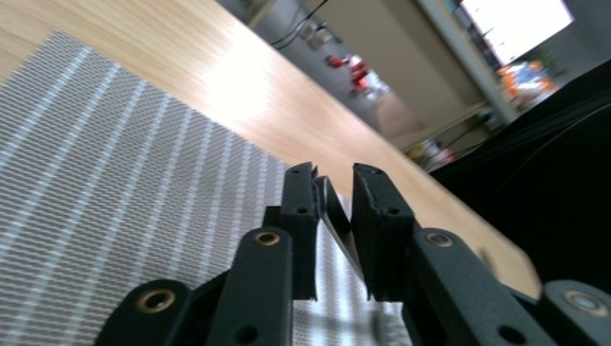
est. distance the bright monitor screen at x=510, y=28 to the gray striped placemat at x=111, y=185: 2126 mm
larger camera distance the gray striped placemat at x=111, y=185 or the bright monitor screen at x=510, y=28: the bright monitor screen
